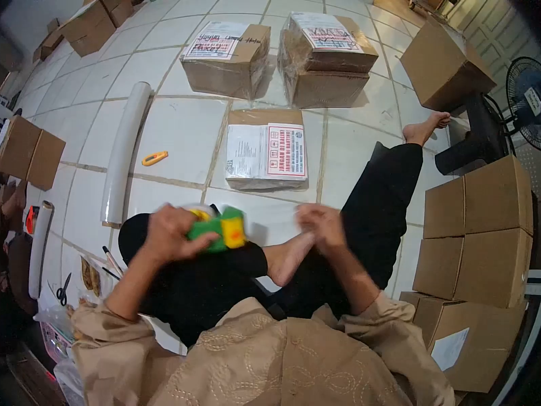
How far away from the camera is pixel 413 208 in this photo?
59.8cm

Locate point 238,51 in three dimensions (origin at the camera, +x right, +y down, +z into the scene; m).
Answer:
(-0.086, -0.429, 0.470)

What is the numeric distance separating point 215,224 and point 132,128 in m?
0.515

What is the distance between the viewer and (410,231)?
57.9cm

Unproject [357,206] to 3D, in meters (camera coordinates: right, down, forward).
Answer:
(0.242, 0.009, 0.547)

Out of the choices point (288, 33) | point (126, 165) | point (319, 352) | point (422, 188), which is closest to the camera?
point (319, 352)

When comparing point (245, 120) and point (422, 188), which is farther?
point (422, 188)

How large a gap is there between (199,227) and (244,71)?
1.441 feet

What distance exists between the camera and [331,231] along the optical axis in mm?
372

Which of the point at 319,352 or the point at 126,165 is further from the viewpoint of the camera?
the point at 126,165

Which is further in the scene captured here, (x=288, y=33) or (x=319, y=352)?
(x=288, y=33)

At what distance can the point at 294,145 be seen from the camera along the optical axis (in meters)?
0.513

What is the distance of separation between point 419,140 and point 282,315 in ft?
2.302

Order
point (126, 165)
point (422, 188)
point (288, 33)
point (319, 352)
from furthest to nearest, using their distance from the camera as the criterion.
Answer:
1. point (422, 188)
2. point (126, 165)
3. point (288, 33)
4. point (319, 352)

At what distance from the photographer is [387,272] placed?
0.466 meters

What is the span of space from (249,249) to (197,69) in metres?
0.551

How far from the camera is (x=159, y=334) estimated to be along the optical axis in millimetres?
486

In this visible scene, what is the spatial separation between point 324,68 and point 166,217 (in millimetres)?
508

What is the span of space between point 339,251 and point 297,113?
14.99 inches

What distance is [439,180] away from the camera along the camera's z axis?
610 mm

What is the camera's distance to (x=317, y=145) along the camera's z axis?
0.612 metres

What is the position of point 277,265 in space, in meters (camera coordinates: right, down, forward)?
(0.019, 0.148, 0.482)

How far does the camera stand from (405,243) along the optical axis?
1.879 ft
